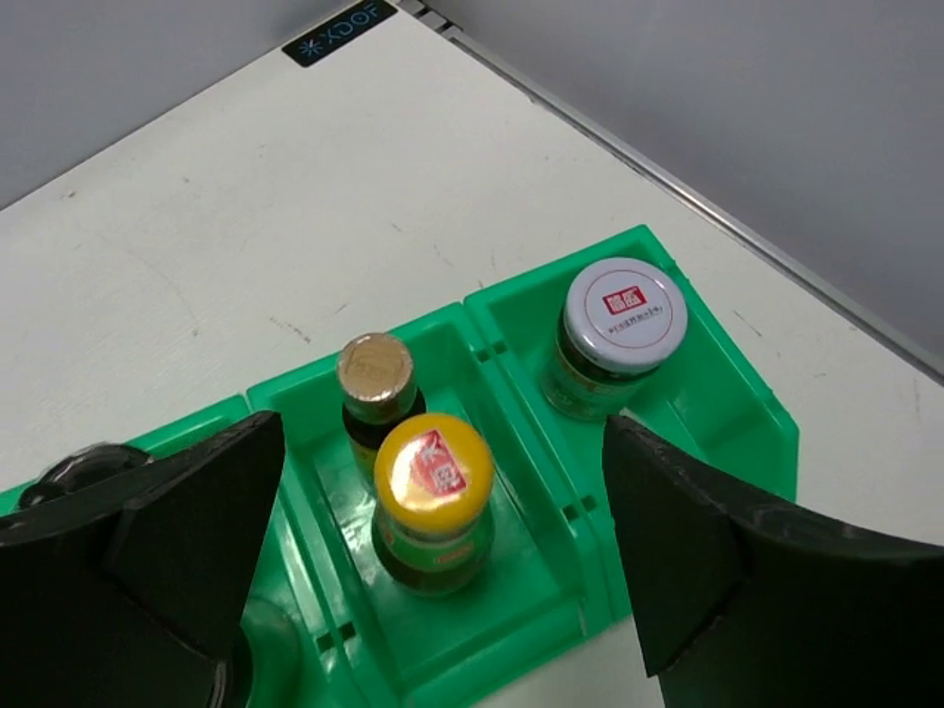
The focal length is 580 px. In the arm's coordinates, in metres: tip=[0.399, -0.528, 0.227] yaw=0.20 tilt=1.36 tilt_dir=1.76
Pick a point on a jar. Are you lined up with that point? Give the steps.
Jar: at (434, 471)
Going straight down, the gripper lands at: (438, 443)
Error right in the image ~ -0.001 m
Error up in the image ~ -0.008 m
Image right, in the arm's axes = (cos(yaw), sin(yaw)) = (cos(0.20), sin(0.20)) = (0.980, 0.199)
Image up, in the arm's axes = (-sin(yaw), cos(yaw)) = (-0.199, 0.980)
Move = error right * image right + error up * image up = -0.001 * (0.980, 0.199) + (-0.008) * (-0.199, 0.980) = (0.001, -0.008) m
New position = tip + move = (0.399, -0.528) + (0.001, -0.008) = (0.400, -0.536) m
Distance to move = sqrt(0.001**2 + (-0.008)**2) = 0.008 m
Lined up (within 0.02 m)? 0.008 < 0.02, so yes
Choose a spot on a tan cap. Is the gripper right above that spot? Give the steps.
Tan cap: at (375, 362)
Going straight down, the gripper lands at: (438, 443)
Error right in the image ~ -0.023 m
Error up in the image ~ 0.042 m
Image right, in the arm's axes = (cos(yaw), sin(yaw)) = (cos(0.20), sin(0.20)) = (0.980, 0.199)
Image up, in the arm's axes = (-sin(yaw), cos(yaw)) = (-0.199, 0.980)
Move = error right * image right + error up * image up = -0.023 * (0.980, 0.199) + 0.042 * (-0.199, 0.980) = (-0.031, 0.037) m
New position = tip + move = (0.399, -0.528) + (-0.031, 0.037) = (0.368, -0.491) m
Distance to move = sqrt((-0.031)**2 + 0.037**2) = 0.048 m
Lined up (within 0.02 m)? 0.048 >= 0.02, so no
